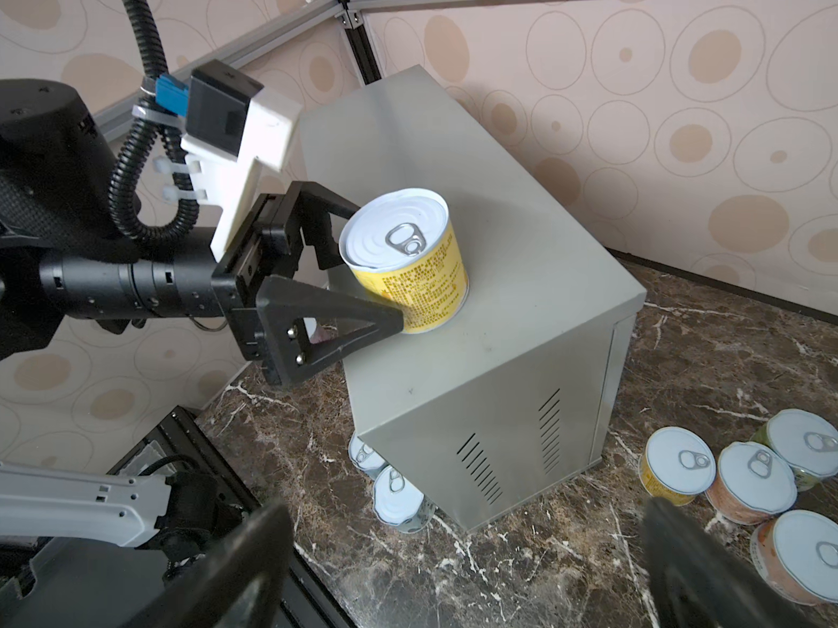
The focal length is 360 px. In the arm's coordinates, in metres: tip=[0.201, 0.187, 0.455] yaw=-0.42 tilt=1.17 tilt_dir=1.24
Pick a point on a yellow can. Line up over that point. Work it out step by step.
Yellow can: at (414, 274)
Going straight down, the gripper lands at: (542, 607)
Error right in the image ≈ -0.038 m
Error up in the image ≈ 0.137 m
Image right, in the arm's axes = (cos(yaw), sin(yaw)) = (cos(-0.42), sin(-0.42)) = (0.913, -0.408)
Image up, in the arm's axes = (-sin(yaw), cos(yaw)) = (0.408, 0.913)
Move = error right * image right + error up * image up = -0.038 * (0.913, -0.408) + 0.137 * (0.408, 0.913) = (0.021, 0.141) m
Goal = tip + move = (0.201, 0.187) + (0.021, 0.141) = (0.222, 0.328) m
Distance to move = sqrt(0.021^2 + 0.141^2) = 0.143 m
Already lined up (within 0.02 m)? 0.143 >= 0.02, so no
